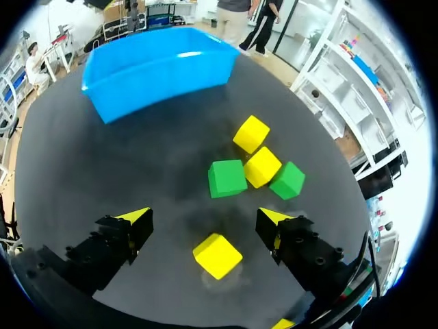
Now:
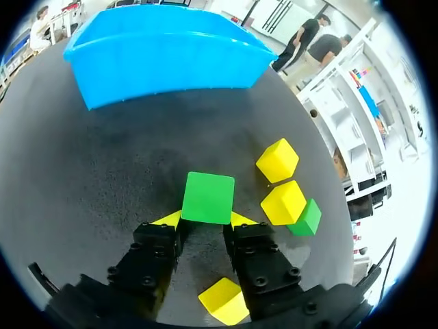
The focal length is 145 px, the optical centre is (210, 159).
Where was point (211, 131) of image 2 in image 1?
[195, 123]
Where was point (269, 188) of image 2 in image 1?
[247, 158]
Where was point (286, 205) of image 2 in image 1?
[258, 168]
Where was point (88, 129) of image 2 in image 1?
[108, 137]
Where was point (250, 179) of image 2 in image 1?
[229, 153]
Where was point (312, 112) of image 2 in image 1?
[314, 92]
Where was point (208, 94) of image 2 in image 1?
[191, 97]
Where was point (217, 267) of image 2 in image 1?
[207, 222]
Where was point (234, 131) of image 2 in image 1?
[213, 120]
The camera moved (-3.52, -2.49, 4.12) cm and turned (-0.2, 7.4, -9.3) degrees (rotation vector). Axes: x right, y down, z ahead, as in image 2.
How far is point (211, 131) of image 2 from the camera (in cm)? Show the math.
Match in image 1: (195, 123)
Lens distortion: small
Without the rotation = (195, 123) rotated by (0.2, -7.4, 9.3) degrees = (182, 118)
Shift in x = 182 - 211 = -29 px
Pixels from centre = 182 - 210 = -28 px
Depth = (focal length × move right - pixels from centre × move ahead) / shift = (145 × (-3.52) - (-28) × 4.12) / (-29) = (-510.4 - (-115.36)) / (-29) = -395.04 / (-29) = 13.6 cm
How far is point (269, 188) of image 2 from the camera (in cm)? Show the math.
Match in image 1: (247, 158)
Lens distortion: too large to triangulate
Depth by eye ≈ 13.5 cm
